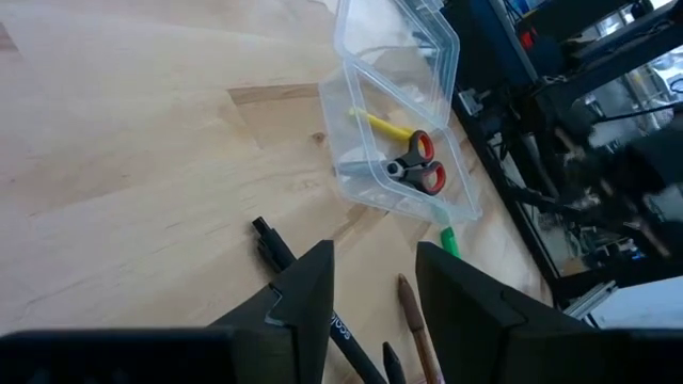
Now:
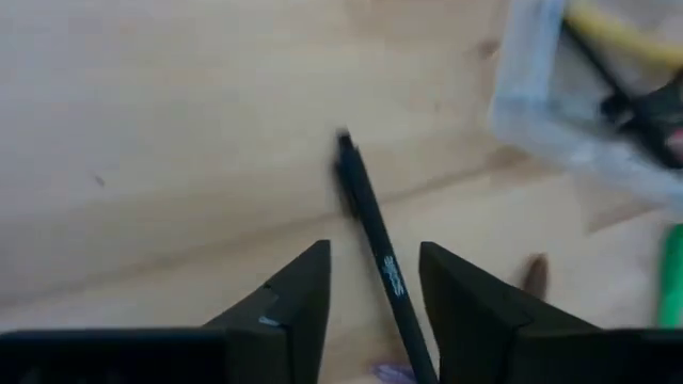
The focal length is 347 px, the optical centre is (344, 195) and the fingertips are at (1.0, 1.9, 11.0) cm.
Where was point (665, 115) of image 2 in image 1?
[416, 166]
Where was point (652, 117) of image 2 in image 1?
[411, 168]
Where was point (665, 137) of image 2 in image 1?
[421, 179]
